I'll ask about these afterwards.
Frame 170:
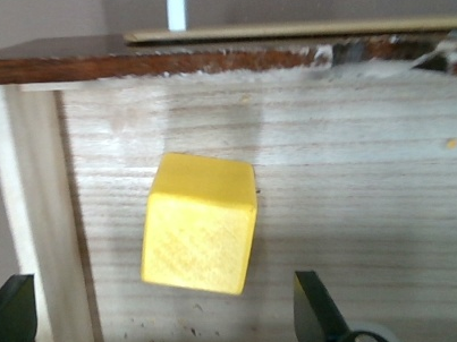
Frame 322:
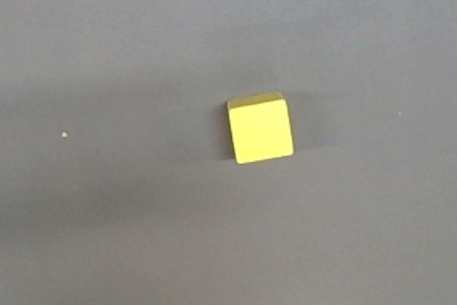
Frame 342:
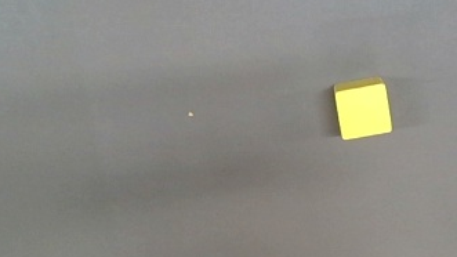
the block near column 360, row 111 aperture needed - 5.4 centimeters
